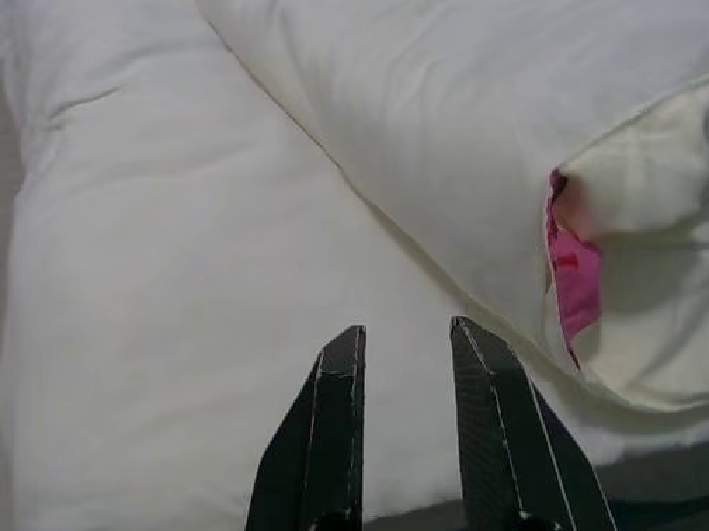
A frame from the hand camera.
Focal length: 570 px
- the spot at (666, 218) depth (from camera): 17.8 cm
- distance camera to the spot at (398, 167): 23.8 cm
- distance from camera to the spot at (336, 151): 27.5 cm
- the spot at (565, 379) distance to camera: 23.0 cm
- the spot at (522, 45) vs the spot at (595, 68) closest: the spot at (595, 68)
- the spot at (461, 176) depth: 20.9 cm
- the spot at (595, 68) distance from the spot at (666, 218): 5.9 cm
- Euclidean the spot at (522, 45)–the spot at (336, 151): 9.4 cm
